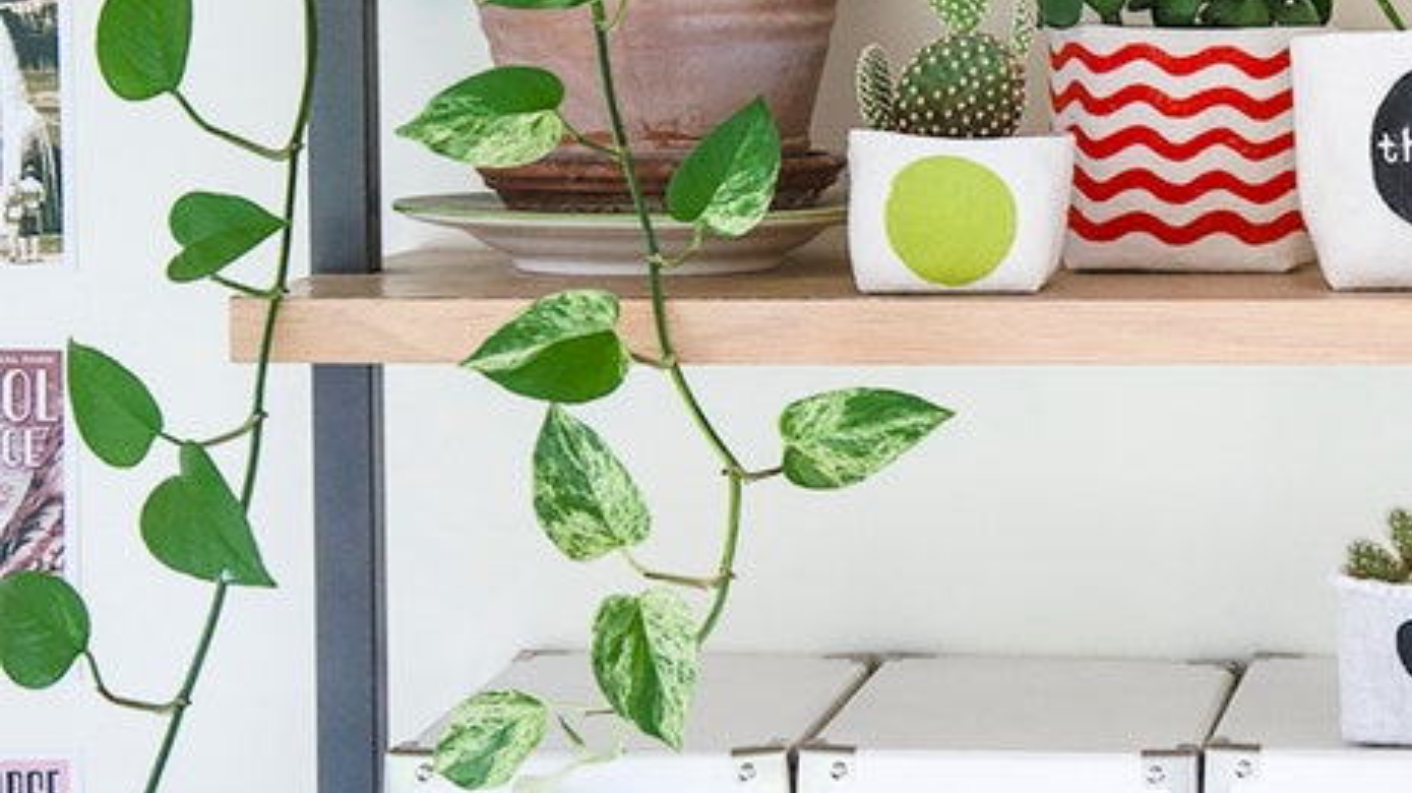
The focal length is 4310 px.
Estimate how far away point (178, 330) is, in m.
1.934
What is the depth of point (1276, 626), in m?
1.920
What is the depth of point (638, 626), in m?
1.653
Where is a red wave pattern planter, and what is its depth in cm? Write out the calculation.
Location: (1178, 147)
Opposite edges: (1087, 25), (1273, 266)
Span in pixels = √((1273 - 1087)² + (266 - 25)²) = 304 px
True span ≈ 12.5 cm
Distance = focal length · true span / span in pixels = 4310 · 12.5 / 304 = 177.2 cm
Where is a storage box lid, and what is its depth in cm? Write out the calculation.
Location: (645, 770)
Opposite edges: (388, 788), (864, 678)
Span in pixels = √((864 - 388)² + (788 - 678)²) = 489 px
True span ≈ 19.7 cm
Distance = focal length · true span / span in pixels = 4310 · 19.7 / 489 = 173.6 cm
